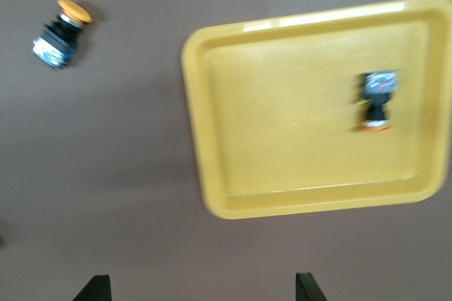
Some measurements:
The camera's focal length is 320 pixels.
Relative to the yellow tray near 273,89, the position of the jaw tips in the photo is lower.
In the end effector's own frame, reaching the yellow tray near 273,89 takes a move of 80 mm to the right, 129 mm up and 274 mm forward.
